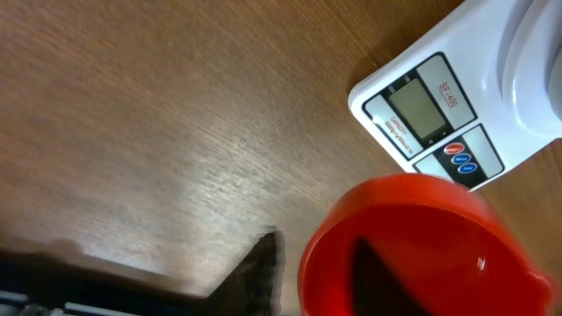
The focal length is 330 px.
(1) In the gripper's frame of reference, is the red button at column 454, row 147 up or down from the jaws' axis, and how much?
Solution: The gripper should go 3.9 centimetres down.
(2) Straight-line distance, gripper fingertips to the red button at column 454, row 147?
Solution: That's about 17.5 centimetres.
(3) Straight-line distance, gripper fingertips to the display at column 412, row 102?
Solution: That's about 13.4 centimetres.
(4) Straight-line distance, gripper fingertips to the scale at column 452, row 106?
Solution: That's about 15.3 centimetres.
